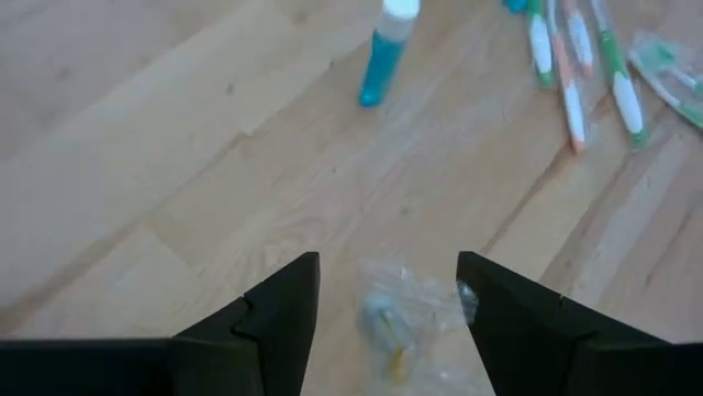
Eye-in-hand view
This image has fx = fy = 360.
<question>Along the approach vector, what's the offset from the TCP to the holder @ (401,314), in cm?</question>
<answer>11.3</answer>
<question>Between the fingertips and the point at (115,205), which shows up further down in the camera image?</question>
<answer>the fingertips</answer>
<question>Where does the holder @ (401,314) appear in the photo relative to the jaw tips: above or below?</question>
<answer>below</answer>
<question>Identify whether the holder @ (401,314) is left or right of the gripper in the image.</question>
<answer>right</answer>
